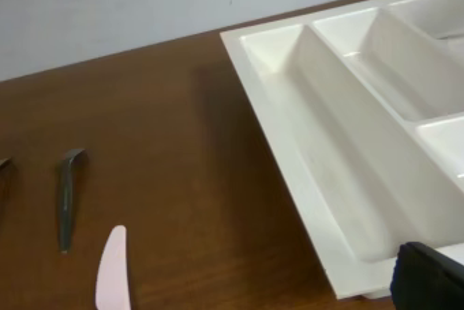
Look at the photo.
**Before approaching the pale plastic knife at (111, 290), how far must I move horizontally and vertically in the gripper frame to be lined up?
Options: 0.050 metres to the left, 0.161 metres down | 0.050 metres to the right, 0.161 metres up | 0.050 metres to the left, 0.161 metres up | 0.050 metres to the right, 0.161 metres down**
0.050 metres to the left, 0.161 metres down

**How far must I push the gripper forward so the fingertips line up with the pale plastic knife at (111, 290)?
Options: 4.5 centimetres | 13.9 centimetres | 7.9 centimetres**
13.9 centimetres

